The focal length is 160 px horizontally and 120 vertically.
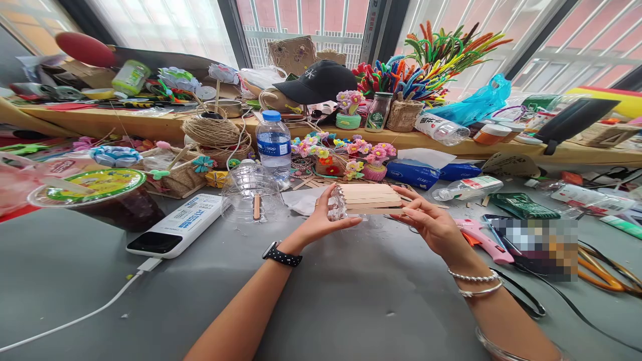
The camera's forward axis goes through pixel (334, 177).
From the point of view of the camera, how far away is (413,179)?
44.8cm

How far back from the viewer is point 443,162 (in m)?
0.415

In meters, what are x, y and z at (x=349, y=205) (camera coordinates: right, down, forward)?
(0.022, 0.055, 0.234)

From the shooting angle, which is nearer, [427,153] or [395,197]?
[395,197]

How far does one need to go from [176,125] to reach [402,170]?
697mm

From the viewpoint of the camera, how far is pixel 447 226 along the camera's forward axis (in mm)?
202

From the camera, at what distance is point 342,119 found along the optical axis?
43.5 cm

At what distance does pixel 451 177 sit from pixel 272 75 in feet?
2.631

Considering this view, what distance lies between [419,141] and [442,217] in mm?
331

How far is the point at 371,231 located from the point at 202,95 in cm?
88.0

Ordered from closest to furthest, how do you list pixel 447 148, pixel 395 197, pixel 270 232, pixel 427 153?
pixel 395 197 → pixel 270 232 → pixel 427 153 → pixel 447 148

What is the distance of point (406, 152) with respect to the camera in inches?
17.81

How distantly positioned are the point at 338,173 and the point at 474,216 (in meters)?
0.371

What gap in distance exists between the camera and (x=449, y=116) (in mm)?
485

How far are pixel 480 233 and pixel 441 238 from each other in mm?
194

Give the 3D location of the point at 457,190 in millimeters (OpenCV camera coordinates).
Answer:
(311, 44, 404)

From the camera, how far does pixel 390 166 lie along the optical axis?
1.540ft

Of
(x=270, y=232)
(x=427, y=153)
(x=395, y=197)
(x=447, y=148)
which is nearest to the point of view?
(x=395, y=197)

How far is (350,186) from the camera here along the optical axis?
0.885 feet

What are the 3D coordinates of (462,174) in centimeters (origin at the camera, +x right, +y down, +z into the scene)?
(38.7, -1.6, 48.0)

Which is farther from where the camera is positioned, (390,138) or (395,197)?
(390,138)

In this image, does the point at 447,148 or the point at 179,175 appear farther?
the point at 447,148

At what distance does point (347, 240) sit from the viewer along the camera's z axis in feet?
0.994
